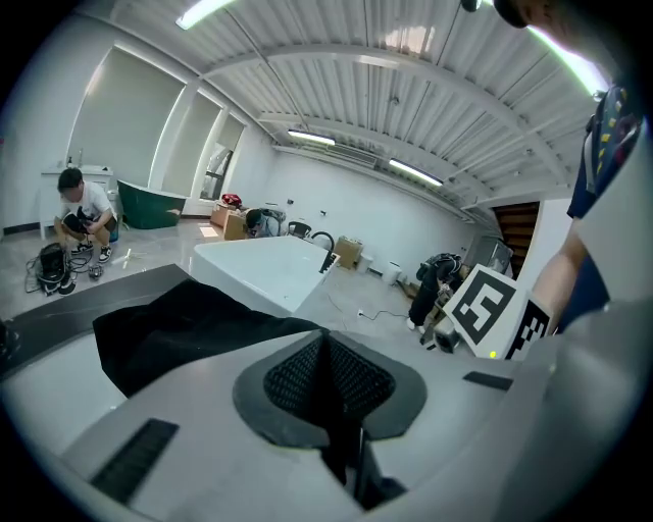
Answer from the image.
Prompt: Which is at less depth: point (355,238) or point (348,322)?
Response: point (348,322)

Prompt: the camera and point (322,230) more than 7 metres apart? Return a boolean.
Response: false

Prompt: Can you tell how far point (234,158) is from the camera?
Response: approx. 3.30 metres

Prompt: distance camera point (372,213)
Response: approx. 4.32 metres

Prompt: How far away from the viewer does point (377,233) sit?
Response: approx. 4.40 metres

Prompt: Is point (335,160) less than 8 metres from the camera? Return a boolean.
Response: true

